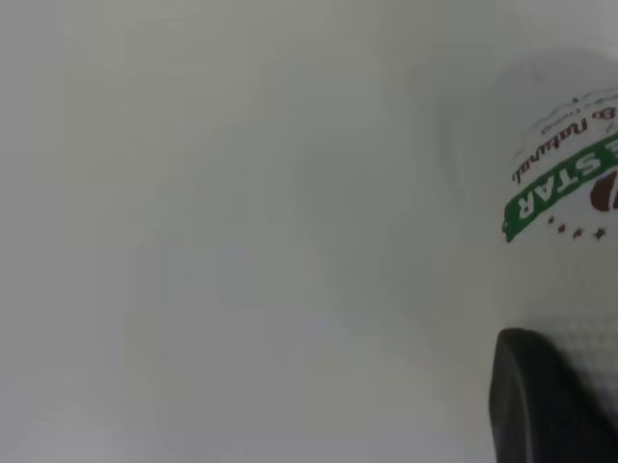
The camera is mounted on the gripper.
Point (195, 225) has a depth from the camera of 33.2 cm.
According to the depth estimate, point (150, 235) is 34.2 cm from the camera.
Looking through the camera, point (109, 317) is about 35.3 cm away.
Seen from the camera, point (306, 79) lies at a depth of 30.5 cm.
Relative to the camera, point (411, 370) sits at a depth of 30.4 cm.
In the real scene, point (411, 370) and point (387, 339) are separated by 2.0 cm, point to point.
